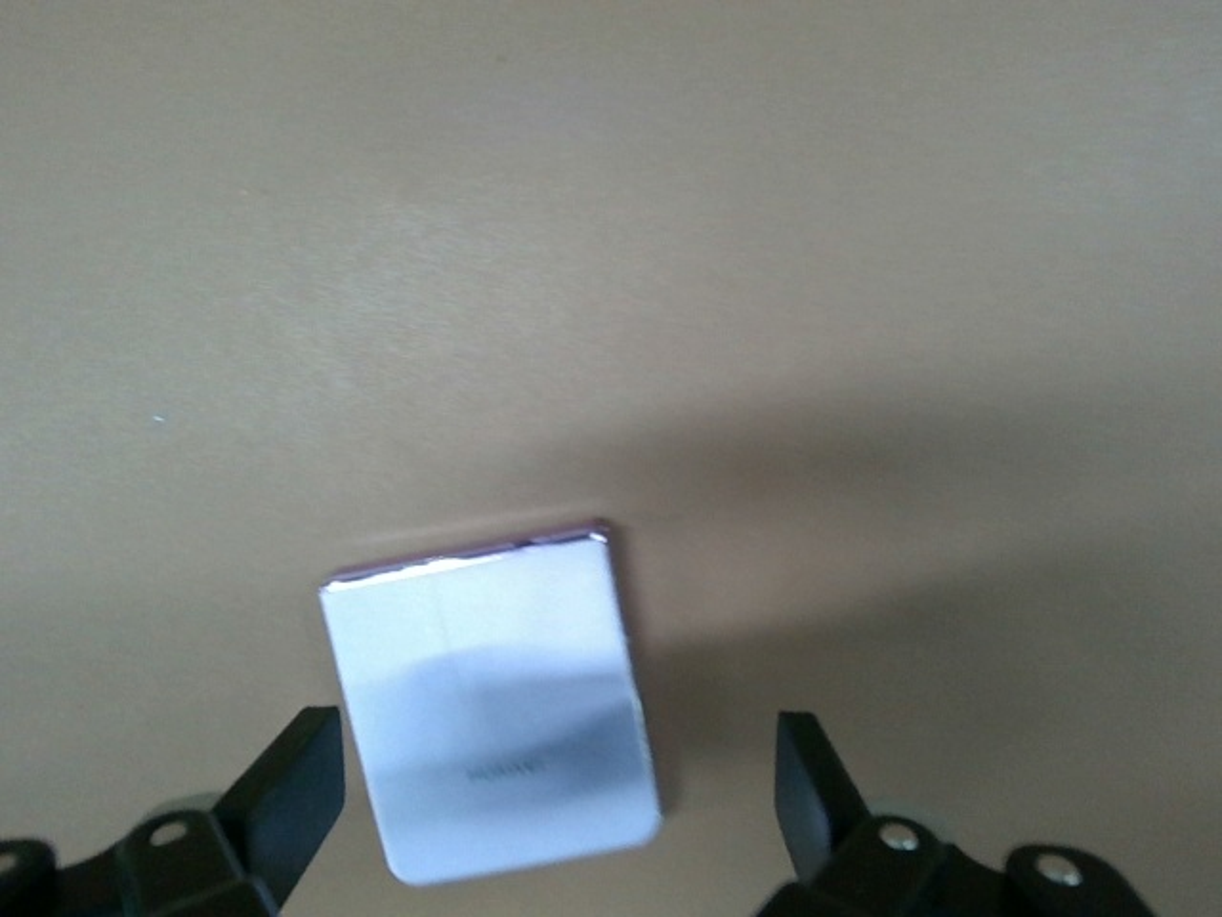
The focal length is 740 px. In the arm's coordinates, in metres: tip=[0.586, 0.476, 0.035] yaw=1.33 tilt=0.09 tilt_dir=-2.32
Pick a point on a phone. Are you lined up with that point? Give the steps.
Phone: at (485, 663)
Going straight down, the gripper lands at: (579, 690)
Error right in the image ≈ -0.023 m
Error up in the image ≈ 0.008 m
Image right, in the arm's axes = (cos(yaw), sin(yaw)) = (cos(1.33), sin(1.33)) = (0.238, 0.971)
Image up, in the arm's axes = (-sin(yaw), cos(yaw)) = (-0.971, 0.238)
Move = error right × image right + error up × image up = -0.023 × (0.238, 0.971) + 0.008 × (-0.971, 0.238) = (-0.013, -0.020) m
New position = tip + move = (0.586, 0.476) + (-0.013, -0.020) = (0.573, 0.456) m
Length of the move = √((-0.013)² + (-0.020)²) = 0.024 m
Lined up (within 0.02 m)? 0.024 ≥ 0.02, so no
